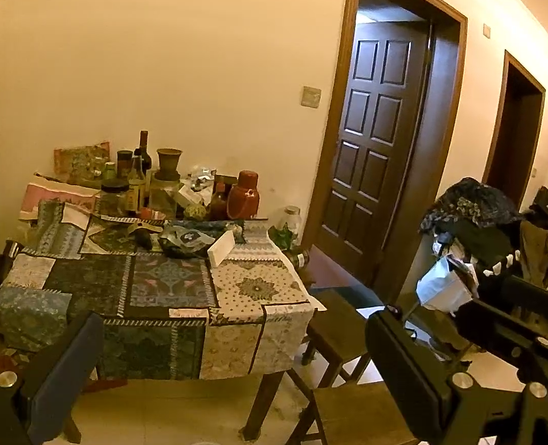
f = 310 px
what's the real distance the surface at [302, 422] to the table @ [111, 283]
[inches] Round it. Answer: Close to 28 inches.
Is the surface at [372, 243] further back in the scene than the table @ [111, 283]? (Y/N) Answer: Y
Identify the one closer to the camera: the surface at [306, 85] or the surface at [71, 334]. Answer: Going with the surface at [71, 334].
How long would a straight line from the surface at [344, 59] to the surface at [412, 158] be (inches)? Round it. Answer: Straight line: 34 inches.
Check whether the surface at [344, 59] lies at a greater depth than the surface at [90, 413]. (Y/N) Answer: Y
